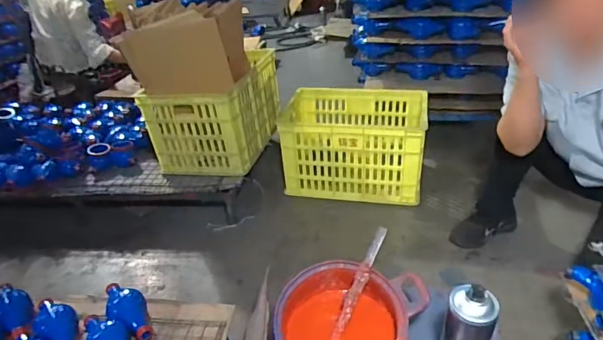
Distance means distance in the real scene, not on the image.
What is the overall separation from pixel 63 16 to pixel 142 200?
1.48 meters

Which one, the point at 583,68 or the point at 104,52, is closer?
the point at 583,68

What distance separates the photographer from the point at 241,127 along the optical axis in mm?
1456

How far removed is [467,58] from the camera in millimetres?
1808

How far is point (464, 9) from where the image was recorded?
1688 millimetres

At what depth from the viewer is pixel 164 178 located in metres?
1.54

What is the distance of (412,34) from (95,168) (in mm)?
1381

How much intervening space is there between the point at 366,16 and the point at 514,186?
960 millimetres

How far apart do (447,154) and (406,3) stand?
2.127 ft

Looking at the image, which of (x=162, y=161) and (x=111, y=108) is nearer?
(x=162, y=161)

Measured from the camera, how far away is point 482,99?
1888mm

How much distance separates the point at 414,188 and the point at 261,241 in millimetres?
571

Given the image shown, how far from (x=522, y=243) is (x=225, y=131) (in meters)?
1.01

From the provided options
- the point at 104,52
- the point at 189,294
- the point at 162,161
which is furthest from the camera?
the point at 104,52

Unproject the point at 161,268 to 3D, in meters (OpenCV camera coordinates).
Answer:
(-0.448, 0.315, 1.343)

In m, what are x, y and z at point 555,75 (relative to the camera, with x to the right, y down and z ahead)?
(0.599, -0.221, 0.989)

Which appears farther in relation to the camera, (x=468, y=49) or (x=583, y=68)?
(x=468, y=49)

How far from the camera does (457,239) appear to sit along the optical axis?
1.33 meters

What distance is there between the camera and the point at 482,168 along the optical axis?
1.69 m

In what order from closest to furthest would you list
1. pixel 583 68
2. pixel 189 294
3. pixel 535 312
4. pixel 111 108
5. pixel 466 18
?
1. pixel 583 68
2. pixel 535 312
3. pixel 189 294
4. pixel 466 18
5. pixel 111 108

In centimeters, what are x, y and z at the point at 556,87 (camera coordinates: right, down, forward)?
(60.7, -19.5, 99.8)

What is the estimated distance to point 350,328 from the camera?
69.8cm

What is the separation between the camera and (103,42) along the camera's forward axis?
242.0cm
